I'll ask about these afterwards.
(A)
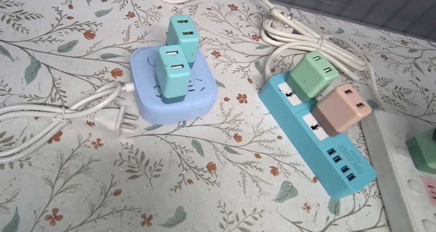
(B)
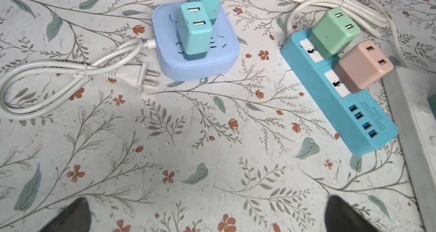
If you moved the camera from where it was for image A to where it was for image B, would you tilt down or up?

Down.

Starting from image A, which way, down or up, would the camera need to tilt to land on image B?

Down.

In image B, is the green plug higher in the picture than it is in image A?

Yes.

